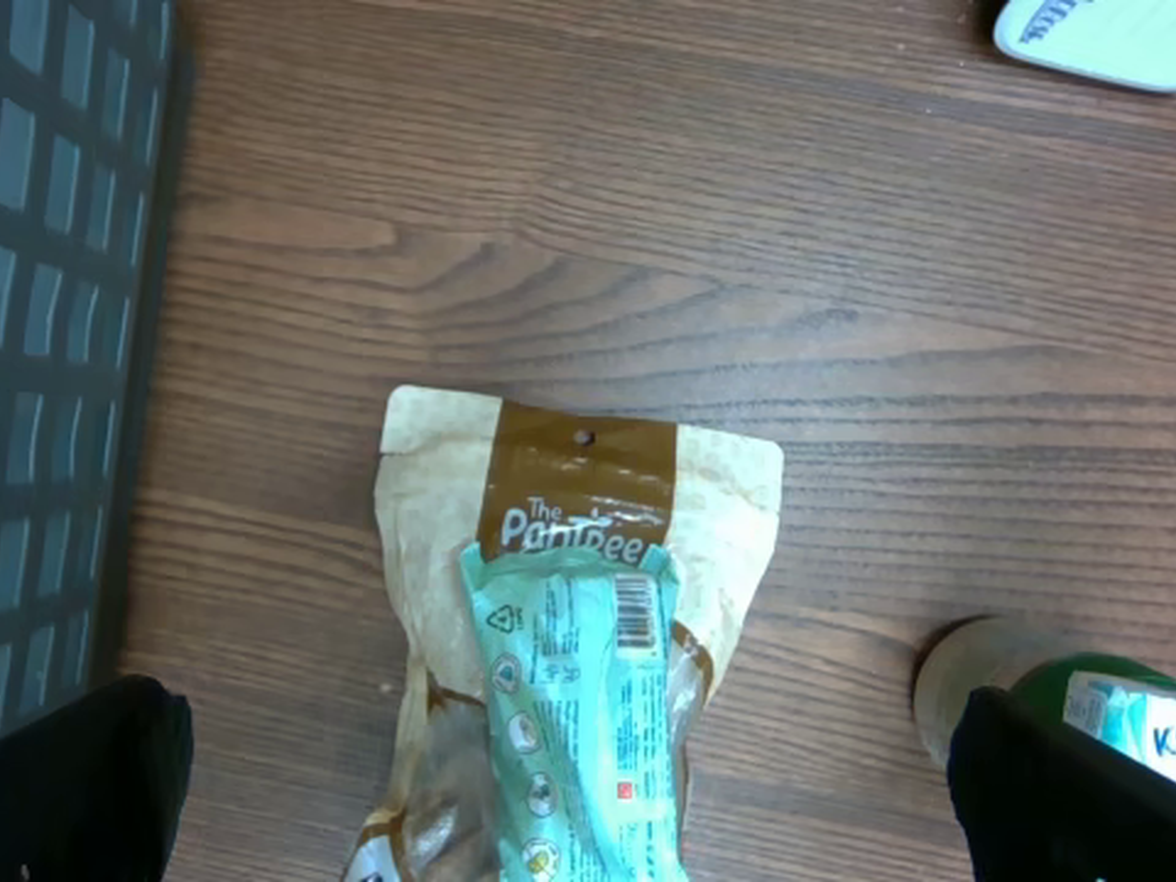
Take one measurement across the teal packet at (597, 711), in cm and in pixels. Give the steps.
Physical size: about 6.0 cm
Opposite edges: (488, 715), (667, 710)
Size in the image = sqrt((667 - 488)^2 + (715 - 710)^2) = 179 px
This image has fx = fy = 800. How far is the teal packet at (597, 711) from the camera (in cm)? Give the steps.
Distance = focal length * physical size / size in the image = 800 * 6.0 / 179 = 26.8 cm
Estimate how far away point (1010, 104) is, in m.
0.314
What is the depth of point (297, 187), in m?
0.318
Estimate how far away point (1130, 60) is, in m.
0.292
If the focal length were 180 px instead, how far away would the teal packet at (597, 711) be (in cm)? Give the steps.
Distance = focal length * physical size / size in the image = 180 * 6.0 / 179 = 6.0 cm
